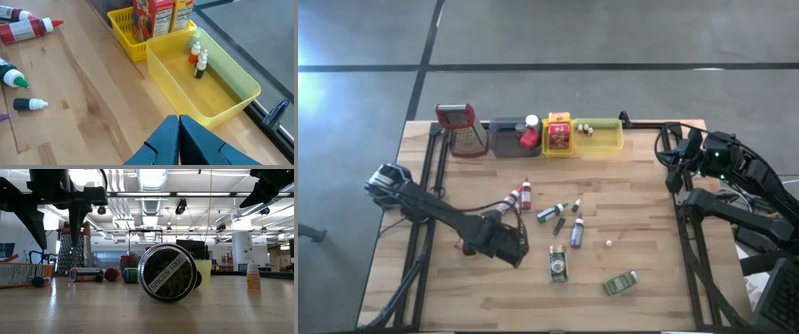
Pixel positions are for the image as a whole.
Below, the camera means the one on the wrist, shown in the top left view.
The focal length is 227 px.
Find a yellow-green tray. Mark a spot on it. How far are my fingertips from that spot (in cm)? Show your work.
Where the fingertips would meet: pixel (183, 126), depth ≈ 10.9 cm
Yellow-green tray: pixel (208, 90), depth ≈ 43.1 cm
Forward = object depth - fingertip depth = 43.1 - 10.9 = 32.2 cm
Right of the fingertips ≈ 7.9 cm
Down from the fingertips ≈ -1.5 cm
Total distance = sqrt(forward^2 + right^2 + down^2) = sqrt(32.2^2 + 7.9^2 + (-1.5)^2) = 33.2 cm
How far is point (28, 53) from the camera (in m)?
0.433
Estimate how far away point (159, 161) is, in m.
0.063
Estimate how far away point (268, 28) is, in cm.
209.7
